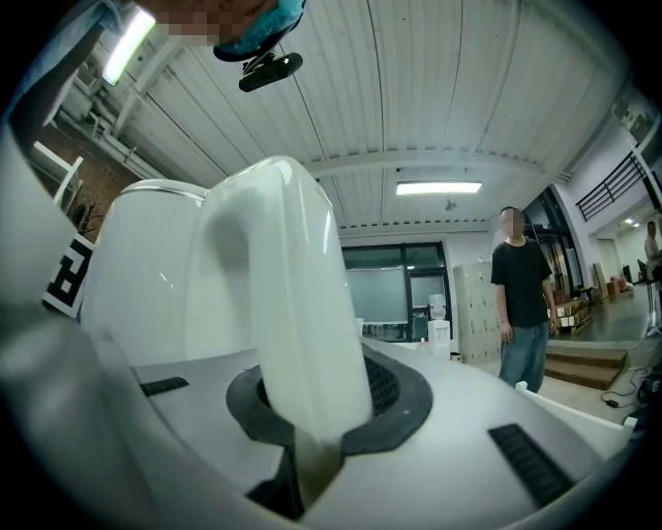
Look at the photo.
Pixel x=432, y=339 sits 2.21 m from the camera.
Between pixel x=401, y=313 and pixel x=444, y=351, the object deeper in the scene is pixel x=401, y=313.
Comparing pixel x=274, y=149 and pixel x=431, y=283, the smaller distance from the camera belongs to pixel x=274, y=149.
